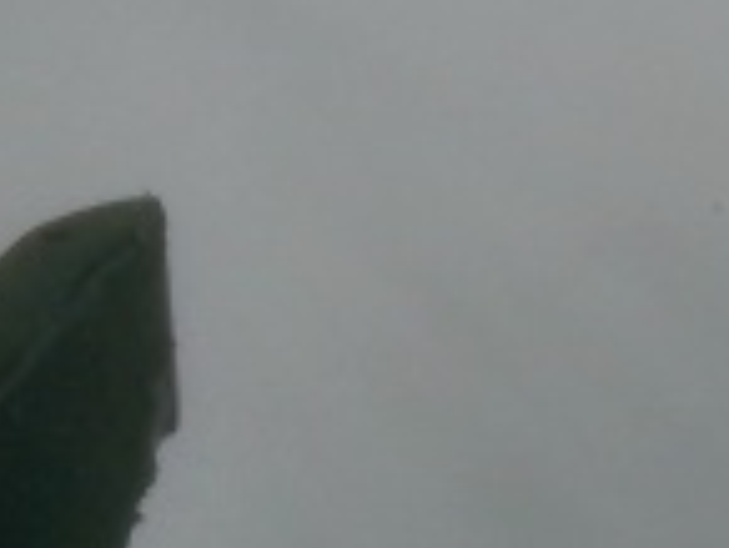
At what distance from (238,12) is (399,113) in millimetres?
53

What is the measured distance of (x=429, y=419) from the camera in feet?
0.705

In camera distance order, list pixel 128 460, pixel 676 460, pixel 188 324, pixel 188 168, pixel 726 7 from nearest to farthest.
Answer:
pixel 128 460
pixel 676 460
pixel 188 324
pixel 188 168
pixel 726 7

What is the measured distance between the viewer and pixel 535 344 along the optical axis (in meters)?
0.224

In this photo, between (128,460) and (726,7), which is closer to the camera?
(128,460)

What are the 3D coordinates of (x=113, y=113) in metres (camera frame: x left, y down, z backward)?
(0.058, -0.038, -0.260)

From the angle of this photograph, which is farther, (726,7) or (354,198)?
(726,7)

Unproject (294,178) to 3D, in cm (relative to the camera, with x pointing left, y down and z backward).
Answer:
(1.5, -2.2, -24.9)

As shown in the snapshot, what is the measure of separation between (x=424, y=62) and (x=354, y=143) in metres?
0.031

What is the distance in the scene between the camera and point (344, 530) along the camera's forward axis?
0.204 metres

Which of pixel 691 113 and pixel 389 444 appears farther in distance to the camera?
pixel 691 113

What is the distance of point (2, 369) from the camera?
0.071 metres

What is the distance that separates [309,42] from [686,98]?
3.72 inches

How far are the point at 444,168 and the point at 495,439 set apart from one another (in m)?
0.068

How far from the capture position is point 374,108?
260 millimetres

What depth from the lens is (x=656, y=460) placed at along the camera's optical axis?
0.685 feet

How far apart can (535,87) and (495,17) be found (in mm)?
26

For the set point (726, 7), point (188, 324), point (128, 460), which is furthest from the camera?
point (726, 7)

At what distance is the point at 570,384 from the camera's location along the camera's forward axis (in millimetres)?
218

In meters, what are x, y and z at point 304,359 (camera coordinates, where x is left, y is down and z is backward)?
(0.011, 0.017, -0.223)

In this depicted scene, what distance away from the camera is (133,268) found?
86 mm

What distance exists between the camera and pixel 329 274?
234 mm

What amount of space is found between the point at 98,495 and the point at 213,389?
0.139 metres
